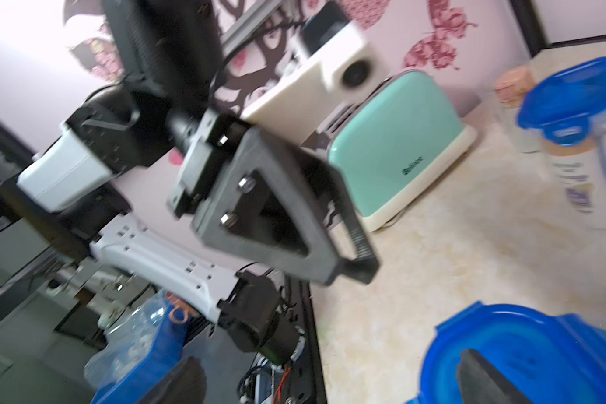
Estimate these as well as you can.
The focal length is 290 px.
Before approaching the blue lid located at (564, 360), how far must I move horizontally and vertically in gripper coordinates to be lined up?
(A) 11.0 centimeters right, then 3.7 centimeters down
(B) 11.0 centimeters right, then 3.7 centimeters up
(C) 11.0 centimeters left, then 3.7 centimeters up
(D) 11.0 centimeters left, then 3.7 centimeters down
A
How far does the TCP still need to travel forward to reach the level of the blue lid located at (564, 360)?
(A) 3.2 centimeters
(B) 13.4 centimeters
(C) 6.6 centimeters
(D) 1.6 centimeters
A
